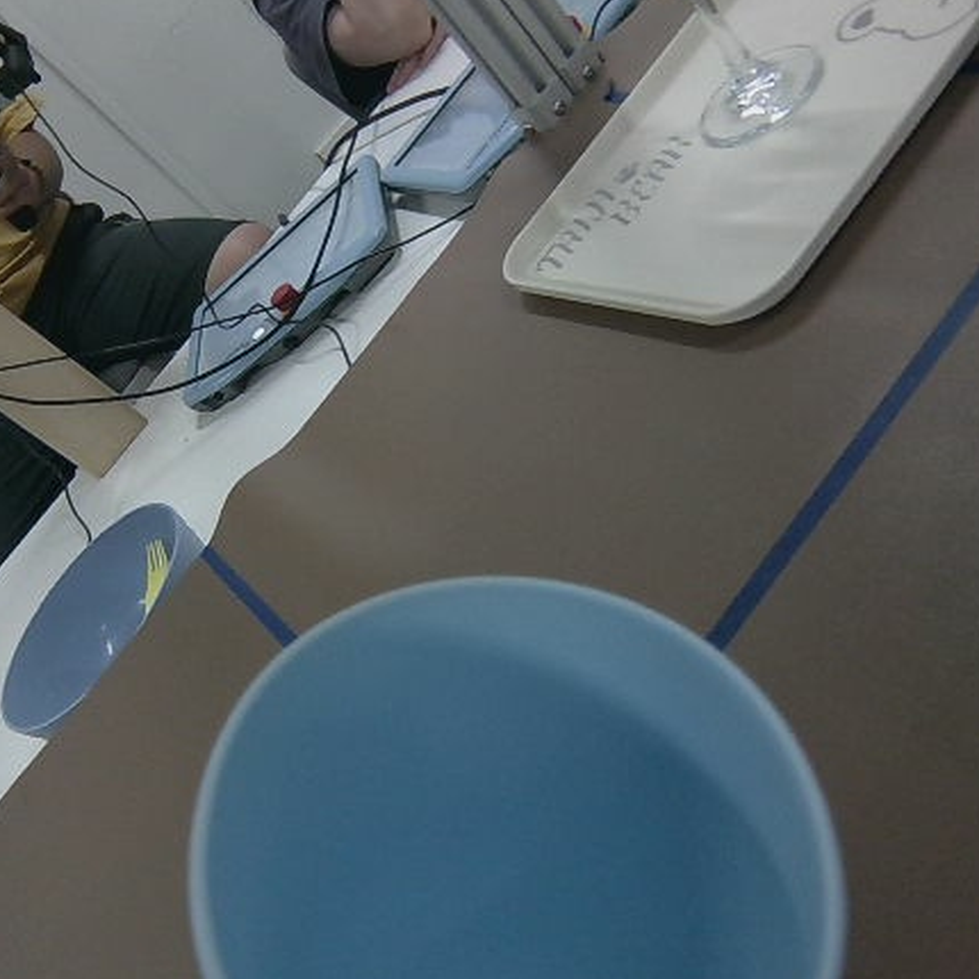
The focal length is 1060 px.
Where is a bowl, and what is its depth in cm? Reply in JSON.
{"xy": [112, 586], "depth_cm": 85.6}
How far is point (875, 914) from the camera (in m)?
0.288
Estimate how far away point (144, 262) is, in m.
1.454
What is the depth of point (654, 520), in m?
0.436
